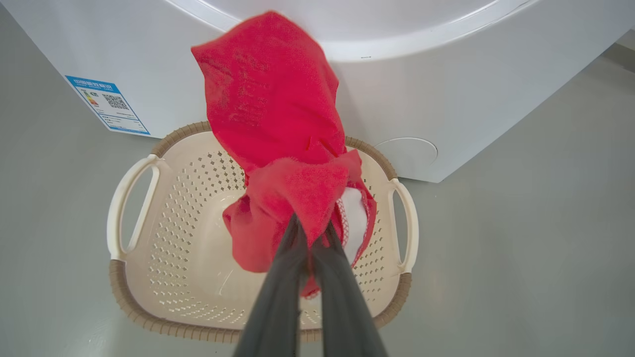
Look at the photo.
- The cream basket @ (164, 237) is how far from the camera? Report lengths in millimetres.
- about 288 mm
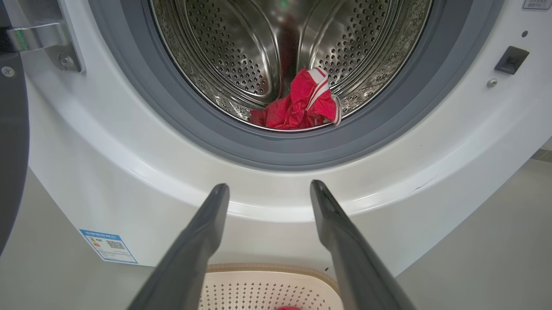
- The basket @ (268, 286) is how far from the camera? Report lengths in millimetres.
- about 342 mm
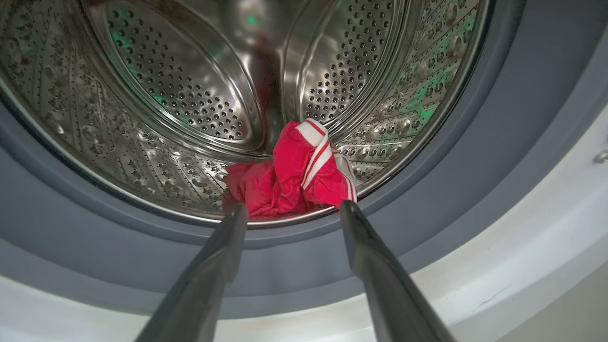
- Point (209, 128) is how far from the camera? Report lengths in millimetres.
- about 473 mm
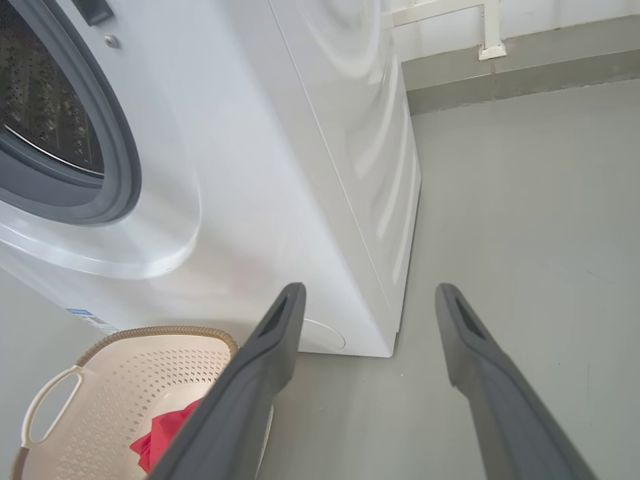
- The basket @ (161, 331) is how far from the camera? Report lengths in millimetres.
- about 473 mm
